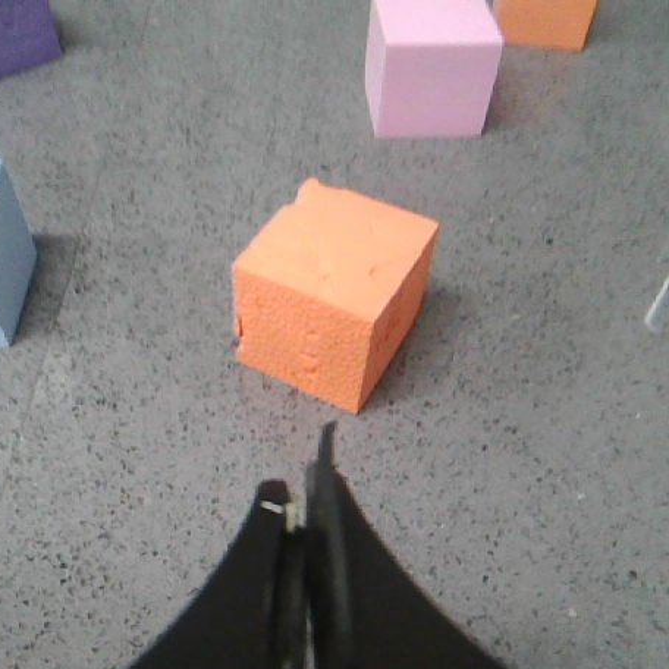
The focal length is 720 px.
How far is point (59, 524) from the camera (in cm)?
26.8
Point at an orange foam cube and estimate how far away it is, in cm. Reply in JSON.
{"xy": [332, 307], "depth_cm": 25.7}
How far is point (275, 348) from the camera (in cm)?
29.3
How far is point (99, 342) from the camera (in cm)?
32.2
